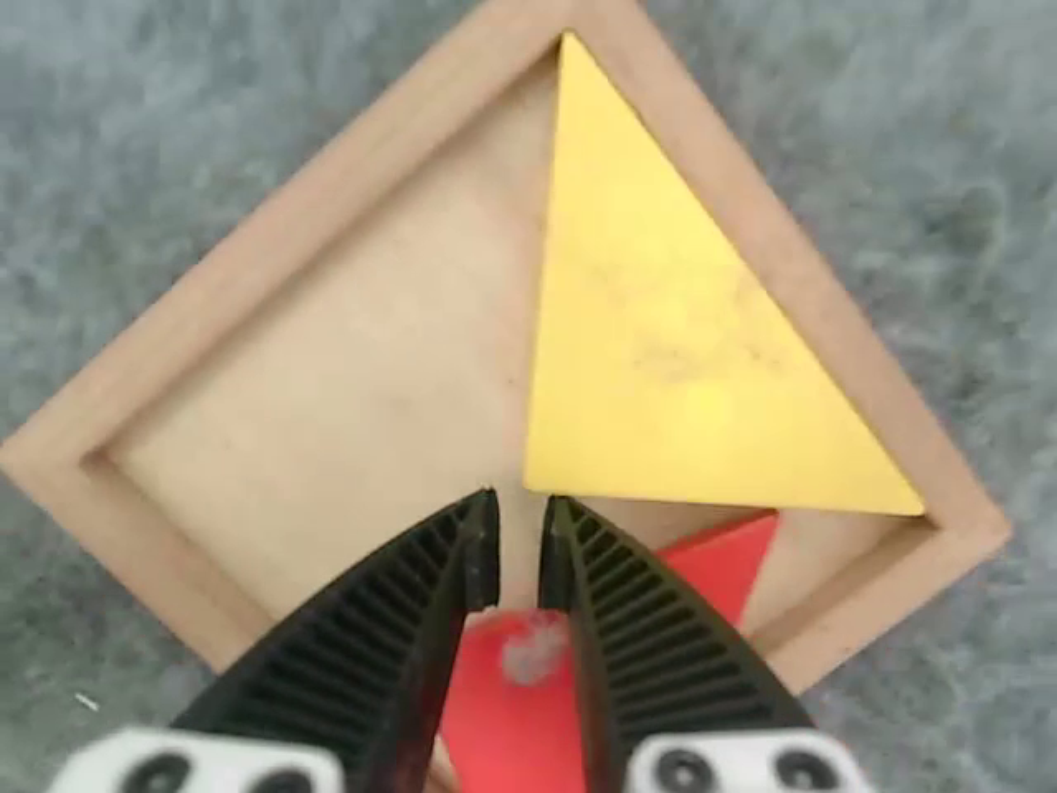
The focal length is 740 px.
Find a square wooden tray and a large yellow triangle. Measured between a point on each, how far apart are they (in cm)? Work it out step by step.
Square wooden tray: pixel (248, 265), depth ~ 11.5 cm
Large yellow triangle: pixel (659, 365), depth ~ 12.0 cm
Offset across the image ~ 6.6 cm
Depth offset = 12.0 - 11.5 = 0.5 cm
Distance = sqrt(offset across the image**2 + depth offset**2) = sqrt(6.6**2 + 0.5**2) = 6.6 cm
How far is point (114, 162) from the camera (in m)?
0.12
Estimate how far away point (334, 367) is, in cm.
12.5
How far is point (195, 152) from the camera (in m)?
0.12
